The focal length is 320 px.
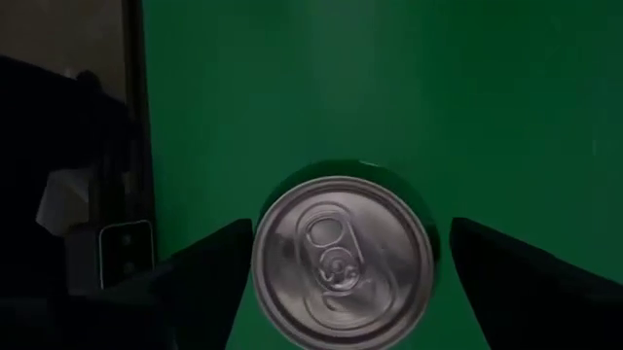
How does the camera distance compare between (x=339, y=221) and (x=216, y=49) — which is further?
(x=216, y=49)

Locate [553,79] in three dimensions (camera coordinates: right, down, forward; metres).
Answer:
(0.146, -0.059, 0.192)

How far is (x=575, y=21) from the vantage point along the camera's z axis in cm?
19.0

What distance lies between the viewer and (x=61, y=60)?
25.7 cm

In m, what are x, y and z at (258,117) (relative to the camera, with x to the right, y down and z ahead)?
(-0.039, -0.041, 0.222)

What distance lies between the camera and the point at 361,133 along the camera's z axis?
0.21 meters

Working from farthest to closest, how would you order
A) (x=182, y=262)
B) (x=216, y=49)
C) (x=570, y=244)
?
1. (x=216, y=49)
2. (x=570, y=244)
3. (x=182, y=262)

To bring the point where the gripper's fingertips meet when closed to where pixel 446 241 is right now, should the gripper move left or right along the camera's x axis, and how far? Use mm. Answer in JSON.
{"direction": "right", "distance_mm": 74}

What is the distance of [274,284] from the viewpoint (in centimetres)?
9.3

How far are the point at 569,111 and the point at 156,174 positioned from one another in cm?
27.9

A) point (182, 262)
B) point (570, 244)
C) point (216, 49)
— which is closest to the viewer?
point (182, 262)

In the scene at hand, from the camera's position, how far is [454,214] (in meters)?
0.20

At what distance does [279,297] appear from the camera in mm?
93

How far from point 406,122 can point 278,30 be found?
0.356 feet

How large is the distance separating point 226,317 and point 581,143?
0.723 ft

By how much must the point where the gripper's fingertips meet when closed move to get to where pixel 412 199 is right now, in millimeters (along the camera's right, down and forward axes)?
(53, -3, 96)

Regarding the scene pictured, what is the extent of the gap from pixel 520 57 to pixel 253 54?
0.570ft

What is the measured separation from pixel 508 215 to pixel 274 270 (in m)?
0.17

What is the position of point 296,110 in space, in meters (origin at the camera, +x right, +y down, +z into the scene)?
(-0.012, -0.045, 0.218)

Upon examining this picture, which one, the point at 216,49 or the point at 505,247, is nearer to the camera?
the point at 505,247

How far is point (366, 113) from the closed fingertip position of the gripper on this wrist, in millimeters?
120

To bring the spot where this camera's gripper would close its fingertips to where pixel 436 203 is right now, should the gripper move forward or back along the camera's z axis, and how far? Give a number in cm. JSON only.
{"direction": "forward", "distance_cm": 9.4}

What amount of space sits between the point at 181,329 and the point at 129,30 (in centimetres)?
25.7

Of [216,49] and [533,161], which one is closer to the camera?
[533,161]

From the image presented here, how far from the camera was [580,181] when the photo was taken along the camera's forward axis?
18.9 cm

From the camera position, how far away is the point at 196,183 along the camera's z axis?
229 millimetres

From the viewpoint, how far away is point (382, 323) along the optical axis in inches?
3.60
